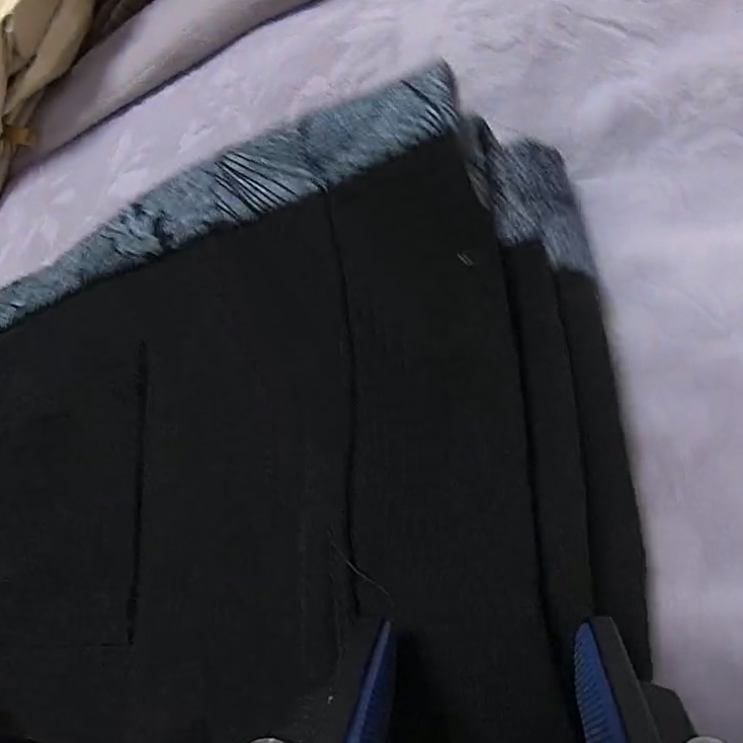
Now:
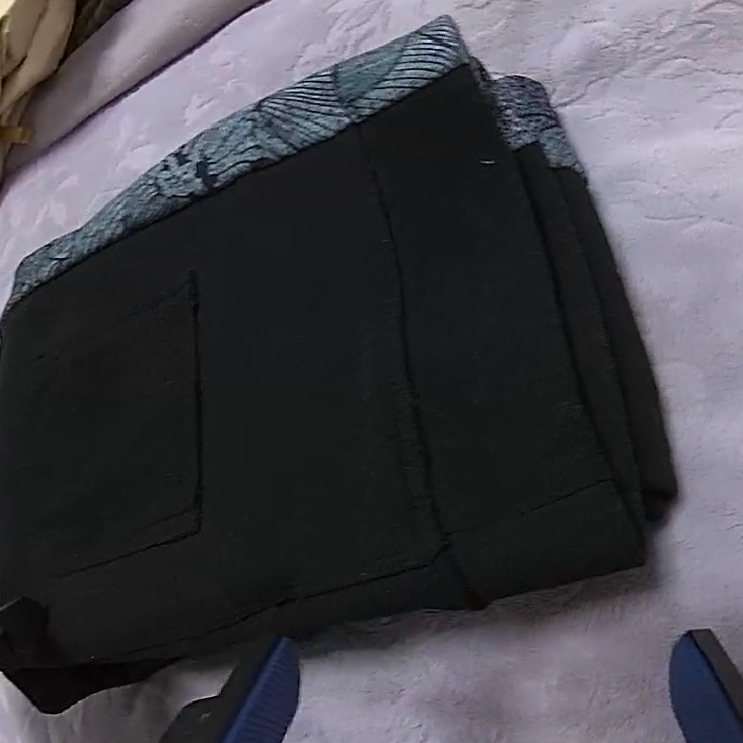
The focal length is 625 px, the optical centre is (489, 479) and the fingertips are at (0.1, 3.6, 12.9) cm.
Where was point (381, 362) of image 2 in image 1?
[321, 502]
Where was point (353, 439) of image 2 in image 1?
[286, 588]
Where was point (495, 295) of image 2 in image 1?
[460, 436]
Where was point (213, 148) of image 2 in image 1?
[171, 203]
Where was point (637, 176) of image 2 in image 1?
[658, 277]
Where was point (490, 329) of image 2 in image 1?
[449, 481]
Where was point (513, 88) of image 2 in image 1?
[522, 158]
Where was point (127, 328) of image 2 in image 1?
[76, 397]
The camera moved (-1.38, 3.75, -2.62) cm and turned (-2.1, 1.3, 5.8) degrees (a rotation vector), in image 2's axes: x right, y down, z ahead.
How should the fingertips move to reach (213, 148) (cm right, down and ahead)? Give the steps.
Same point in image 1: (171, 203)
Lens distortion: large, but it mostly cancels out here
Without the rotation = (171, 203) rotated by (2.1, -1.3, -5.8) degrees = (119, 207)
Disparity in x = 119 − 213 = -94 px
Pixels from centre = 119 − 489 = -370 px
Depth = (focal length × move right − pixels from centre × move ahead) ÷ disparity = (625 × (-1.38) − (-370) × (-2.62)) ÷ (-94) = (-862.5 − 969.4) ÷ (-94) = -1831.9 ÷ (-94) = 19.5 cm
Right of the camera ≈ -10.5 cm
Down from the camera ≈ -12.5 cm
From the fingertips = (right, down, depth) − fingertips = (-10.5, -12.5, 19.5) − (0.1, 3.6, 12.9) = (-10.6, -16.1, 6.6) cm
Would the fingertips close on that exact spot? no
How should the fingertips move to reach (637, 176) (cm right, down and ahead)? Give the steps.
Same point in image 1: (658, 277)
Lens distortion: too large to triangulate
Depth ≈ 20.1 cm
Right of the camera ≈ 5.3 cm
Down from the camera ≈ -10.9 cm
From the fingertips = (right, down, depth) − fingertips = (5.3, -10.9, 20.1) − (0.1, 3.6, 12.9) = (5.2, -14.5, 7.2) cm
Would the fingertips close on that exact spot? no
